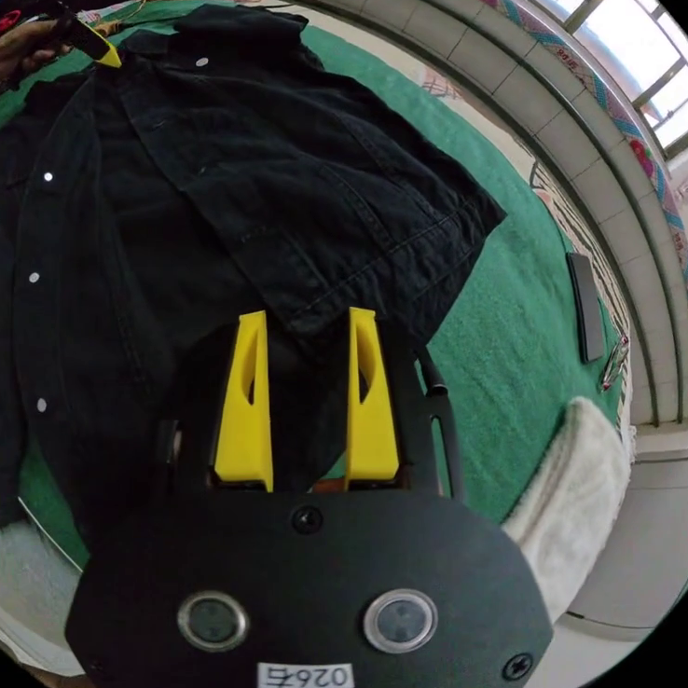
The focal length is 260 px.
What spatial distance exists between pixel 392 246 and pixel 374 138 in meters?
0.12

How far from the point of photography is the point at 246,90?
157 millimetres

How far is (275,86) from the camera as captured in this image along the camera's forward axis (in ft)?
0.57

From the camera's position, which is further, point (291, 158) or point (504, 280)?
point (504, 280)

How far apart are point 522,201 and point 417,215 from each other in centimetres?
21.9

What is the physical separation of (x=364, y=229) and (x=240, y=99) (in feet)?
0.58

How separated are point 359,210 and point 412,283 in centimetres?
6.6

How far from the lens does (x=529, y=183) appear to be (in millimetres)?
331

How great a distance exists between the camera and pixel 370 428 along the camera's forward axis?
7.4cm

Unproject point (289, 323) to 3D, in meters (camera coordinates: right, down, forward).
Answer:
(-0.033, -0.012, 0.153)

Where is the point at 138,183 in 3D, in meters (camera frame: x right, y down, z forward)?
(-0.151, -0.117, 0.130)

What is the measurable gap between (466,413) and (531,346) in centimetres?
12.1

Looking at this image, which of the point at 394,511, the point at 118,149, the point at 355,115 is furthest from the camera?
the point at 355,115

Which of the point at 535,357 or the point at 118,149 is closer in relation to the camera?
the point at 118,149

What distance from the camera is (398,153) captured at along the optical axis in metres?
0.20

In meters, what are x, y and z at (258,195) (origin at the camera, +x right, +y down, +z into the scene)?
(-0.057, -0.101, 0.152)

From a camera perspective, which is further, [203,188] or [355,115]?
[355,115]

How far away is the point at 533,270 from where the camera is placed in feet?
0.86

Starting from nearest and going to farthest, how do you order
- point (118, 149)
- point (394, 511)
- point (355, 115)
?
point (394, 511) < point (118, 149) < point (355, 115)

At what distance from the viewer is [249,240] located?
0.15 meters

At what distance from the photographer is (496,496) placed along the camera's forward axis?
0.662 ft

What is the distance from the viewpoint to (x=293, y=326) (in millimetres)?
153

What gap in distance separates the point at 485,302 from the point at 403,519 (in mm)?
222
